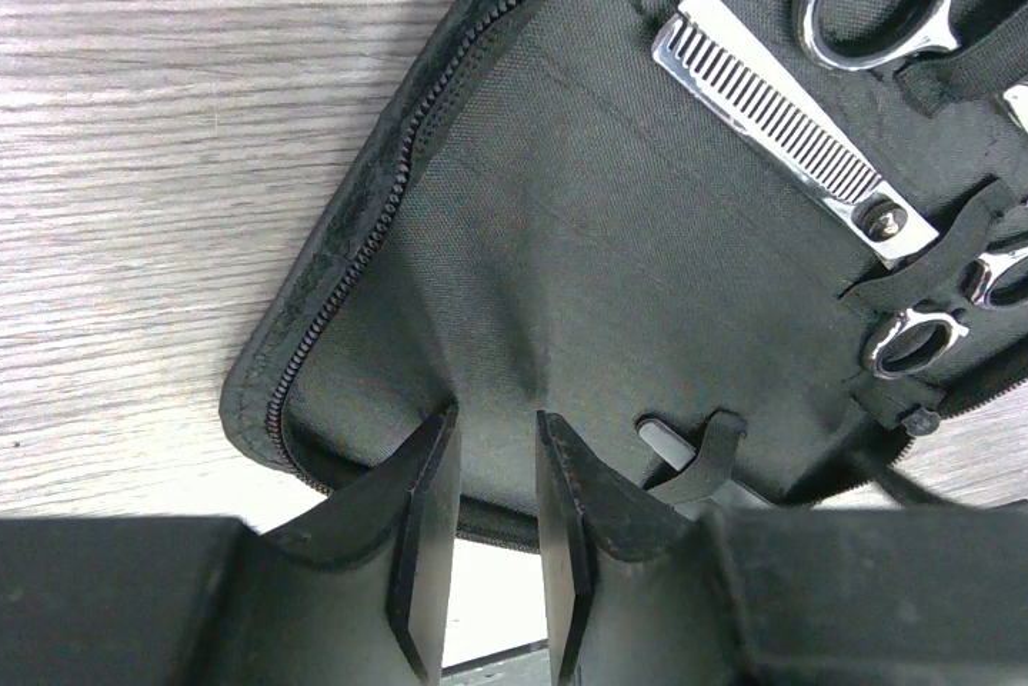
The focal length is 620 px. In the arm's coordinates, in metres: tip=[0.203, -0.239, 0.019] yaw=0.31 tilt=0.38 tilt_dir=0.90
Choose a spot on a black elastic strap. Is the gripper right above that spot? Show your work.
Black elastic strap: pixel (890, 293)
Spot straight below the gripper: (486, 408)
Offset right in the picture ≈ 0.106 m
Offset up in the picture ≈ 0.020 m
Picture right, in the arm's axes = (cos(yaw), sin(yaw)) = (cos(0.31), sin(0.31)) = (0.952, 0.305)
Picture up, in the arm's axes = (-sin(yaw), cos(yaw)) = (-0.305, 0.952)
Move = offset right × picture right + offset up × picture up = 0.106 × (0.952, 0.305) + 0.020 × (-0.305, 0.952) = (0.095, 0.051) m
Target = tip + move = (0.203, -0.239) + (0.095, 0.051) = (0.298, -0.188) m
Length of the move = √(0.095² + 0.051²) = 0.108 m
Lined up (within 0.02 m)? 0.108 ≥ 0.02, so no
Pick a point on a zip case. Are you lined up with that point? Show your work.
Zip case: pixel (578, 260)
Spot straight below the gripper: (486, 408)
Offset right in the picture ≈ 0.020 m
Offset up in the picture ≈ 0.039 m
Picture right, in the arm's axes = (cos(yaw), sin(yaw)) = (cos(0.31), sin(0.31)) = (0.952, 0.305)
Picture up, in the arm's axes = (-sin(yaw), cos(yaw)) = (-0.305, 0.952)
Move = offset right × picture right + offset up × picture up = 0.020 × (0.952, 0.305) + 0.039 × (-0.305, 0.952) = (0.007, 0.043) m
Target = tip + move = (0.203, -0.239) + (0.007, 0.043) = (0.210, -0.196) m
Length of the move = √(0.007² + 0.043²) = 0.044 m
Lined up (within 0.02 m)? 0.044 ≥ 0.02, so no
